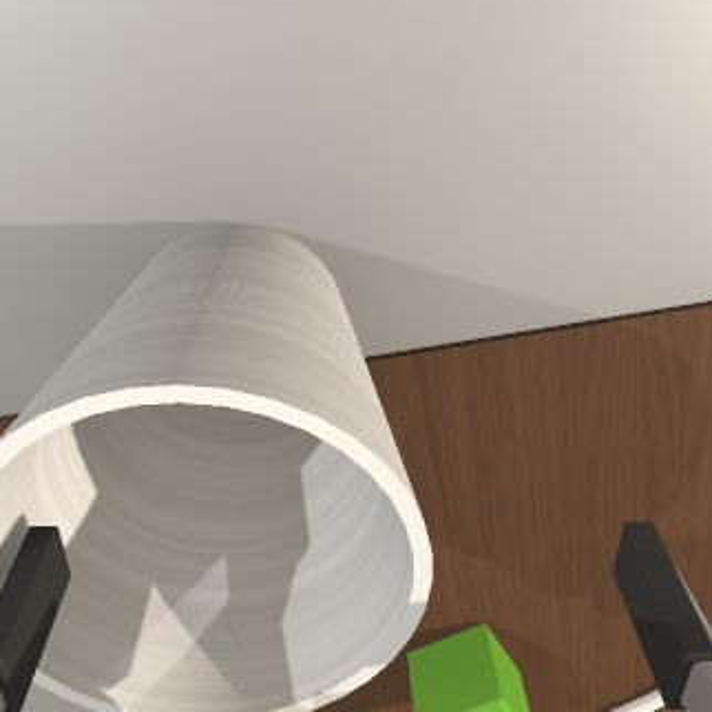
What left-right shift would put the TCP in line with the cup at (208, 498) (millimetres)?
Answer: left: 31 millimetres
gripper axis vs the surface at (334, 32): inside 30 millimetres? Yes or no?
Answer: no
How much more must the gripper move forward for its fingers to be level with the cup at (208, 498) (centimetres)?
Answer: about 3.6 centimetres
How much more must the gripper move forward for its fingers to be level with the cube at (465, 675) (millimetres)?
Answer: about 54 millimetres
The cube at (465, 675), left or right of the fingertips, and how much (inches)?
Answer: right: 1.6 inches
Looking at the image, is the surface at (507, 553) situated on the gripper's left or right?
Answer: right
